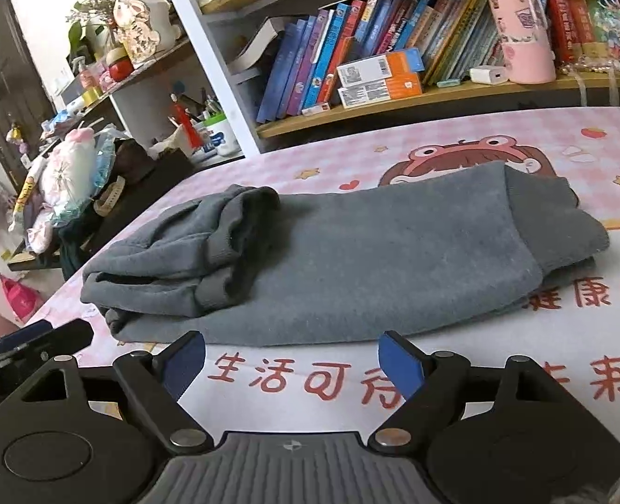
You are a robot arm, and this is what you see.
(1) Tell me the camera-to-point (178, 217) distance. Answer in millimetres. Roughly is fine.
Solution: 334 millimeters.
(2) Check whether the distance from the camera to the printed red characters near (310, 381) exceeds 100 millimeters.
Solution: Yes.
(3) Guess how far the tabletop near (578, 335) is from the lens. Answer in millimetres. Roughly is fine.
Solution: 144 millimeters.
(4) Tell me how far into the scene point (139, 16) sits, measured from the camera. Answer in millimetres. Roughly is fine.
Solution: 536 millimeters.
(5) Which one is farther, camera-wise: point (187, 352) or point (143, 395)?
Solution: Point (187, 352).
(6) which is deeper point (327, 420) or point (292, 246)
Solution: Point (292, 246).
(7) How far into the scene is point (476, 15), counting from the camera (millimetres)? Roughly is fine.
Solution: 440 millimeters.
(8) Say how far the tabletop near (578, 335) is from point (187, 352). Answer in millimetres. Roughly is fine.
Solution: 194 millimeters.
